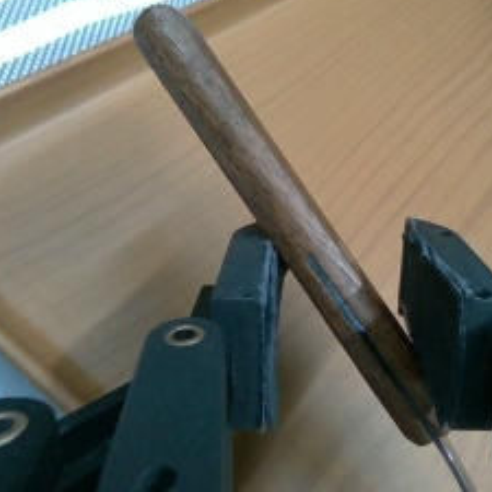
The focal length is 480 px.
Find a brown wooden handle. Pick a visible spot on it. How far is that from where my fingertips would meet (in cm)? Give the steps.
Where the fingertips would meet: at (340, 261), depth ~ 11.4 cm
Brown wooden handle: at (176, 49), depth ~ 8.2 cm
Forward = object depth - fingertip depth = 8.2 - 11.4 = -3.2 cm
Right of the fingertips ~ -3.1 cm
Down from the fingertips ~ -3.9 cm
Distance = sqrt(forward**2 + right**2 + down**2) = sqrt((-3.2)**2 + (-3.1)**2 + (-3.9)**2) = 5.9 cm
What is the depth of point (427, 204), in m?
0.168
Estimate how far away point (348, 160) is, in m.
0.166
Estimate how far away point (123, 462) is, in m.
0.048
